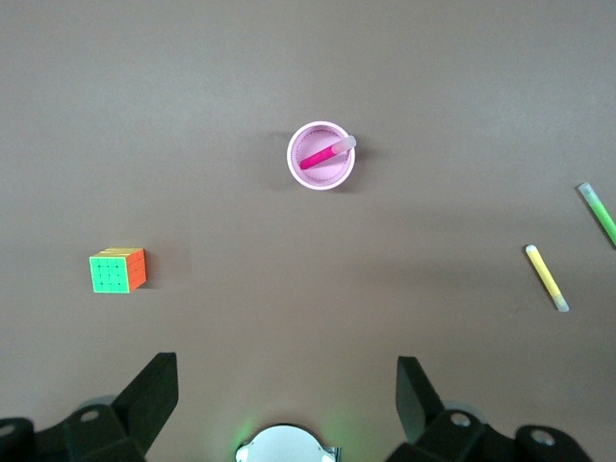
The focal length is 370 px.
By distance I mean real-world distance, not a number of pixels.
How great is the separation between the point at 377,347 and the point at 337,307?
10.5 cm

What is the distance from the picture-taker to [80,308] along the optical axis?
66.8 cm

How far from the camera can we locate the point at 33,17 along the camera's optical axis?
1.853 feet

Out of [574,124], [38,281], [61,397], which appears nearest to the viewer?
[574,124]

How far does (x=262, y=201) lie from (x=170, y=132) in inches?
7.17

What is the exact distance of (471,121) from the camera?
1.875 feet

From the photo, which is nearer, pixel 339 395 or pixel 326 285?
pixel 326 285

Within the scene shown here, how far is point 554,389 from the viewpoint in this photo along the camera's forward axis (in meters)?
0.66

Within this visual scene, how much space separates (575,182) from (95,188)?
778 mm

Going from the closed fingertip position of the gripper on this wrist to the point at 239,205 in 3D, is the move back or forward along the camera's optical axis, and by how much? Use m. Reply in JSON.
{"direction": "forward", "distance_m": 0.451}

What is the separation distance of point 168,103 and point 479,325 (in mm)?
635

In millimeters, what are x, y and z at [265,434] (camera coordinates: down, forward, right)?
(375, 697, -85)

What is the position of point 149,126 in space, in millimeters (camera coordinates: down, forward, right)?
(-174, 593, -257)

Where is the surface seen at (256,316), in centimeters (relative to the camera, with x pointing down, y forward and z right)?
(14.3, 65.7, -9.5)

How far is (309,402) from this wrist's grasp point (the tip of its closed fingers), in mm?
583

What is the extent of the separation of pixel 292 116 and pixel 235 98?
0.09 meters

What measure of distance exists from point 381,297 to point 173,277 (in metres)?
0.36

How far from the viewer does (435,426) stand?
0.336 ft

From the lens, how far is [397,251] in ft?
2.04

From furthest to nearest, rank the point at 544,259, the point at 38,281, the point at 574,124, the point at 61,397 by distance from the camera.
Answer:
the point at 61,397 > the point at 38,281 > the point at 544,259 > the point at 574,124

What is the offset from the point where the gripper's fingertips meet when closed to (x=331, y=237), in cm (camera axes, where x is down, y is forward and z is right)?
(-5.9, 45.6, 4.5)

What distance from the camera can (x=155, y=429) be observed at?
5.10 inches

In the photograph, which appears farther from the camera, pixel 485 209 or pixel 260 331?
pixel 260 331

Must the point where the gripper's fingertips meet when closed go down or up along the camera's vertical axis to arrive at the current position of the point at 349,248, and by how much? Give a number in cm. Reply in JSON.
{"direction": "up", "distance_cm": 3.9}

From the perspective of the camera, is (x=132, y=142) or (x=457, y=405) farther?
(x=457, y=405)

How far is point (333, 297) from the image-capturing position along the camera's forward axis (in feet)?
2.11

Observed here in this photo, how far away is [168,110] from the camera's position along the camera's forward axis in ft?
1.92
